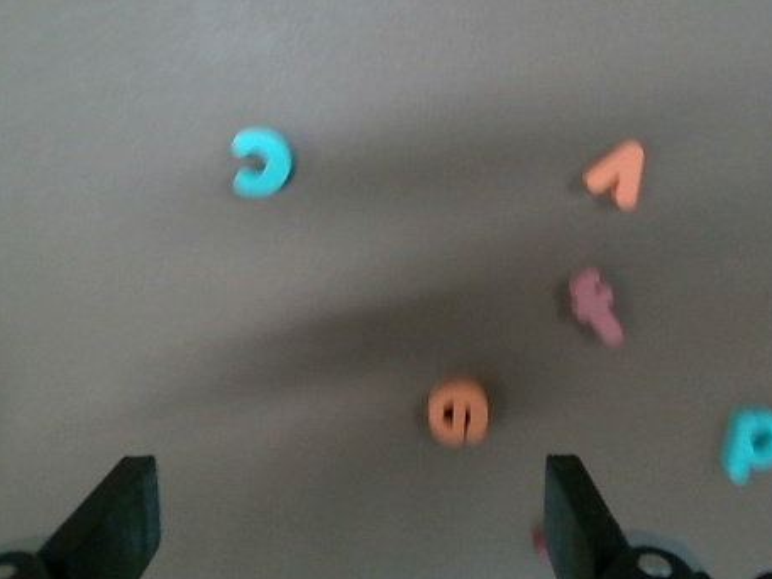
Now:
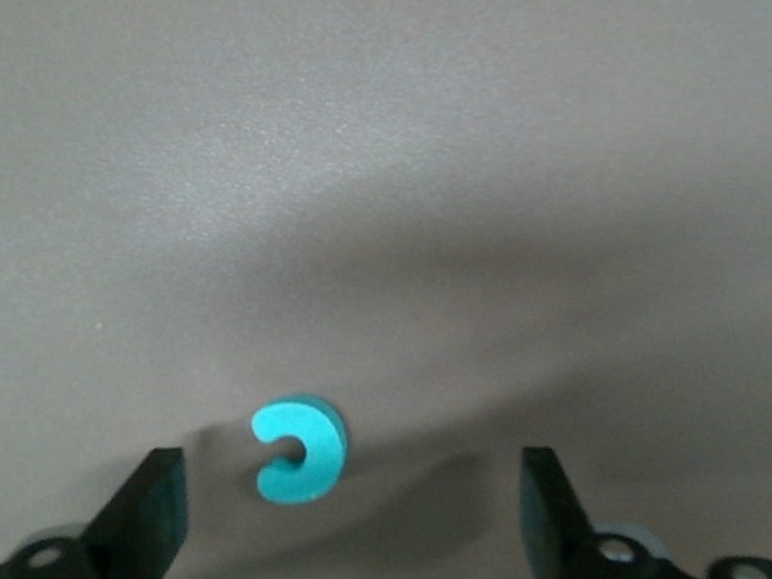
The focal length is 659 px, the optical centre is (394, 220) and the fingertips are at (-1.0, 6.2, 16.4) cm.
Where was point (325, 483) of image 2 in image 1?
[276, 185]
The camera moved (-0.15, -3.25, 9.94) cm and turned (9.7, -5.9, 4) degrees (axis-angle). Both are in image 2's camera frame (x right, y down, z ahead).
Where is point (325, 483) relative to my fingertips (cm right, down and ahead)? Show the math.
Same point in image 1: (276, 185)
Lens distortion: small
With the camera's turn undone = (276, 185) rotated by (-9.7, 5.9, -4) degrees = (346, 303)
Shift in y = 303 - 483 = -180 px
Pixels from centre = 303 - 220 = 83 px
Depth = (focal length × move down - pixels from centre × move ahead) / shift = (659 × (-3.25) - 83 × 9.94) / (-180) = (-2141.75 - 825.02) / (-180) = -2966.77 / (-180) = 16.5 cm
Right of the camera = (x - centre x) × depth / focal length = (325 - 394) × 16.5 / 659 = -1.7 cm
Down from the camera = (y - centre y) × depth / focal length = (483 - 220) × 16.5 / 659 = 6.6 cm
From the fingertips = (right, down, depth) - fingertips = (-1.7, 6.6, 16.5) - (-1.0, 6.2, 16.4) = (-0.7, 0.4, 0.1) cm
Between the fingers? yes
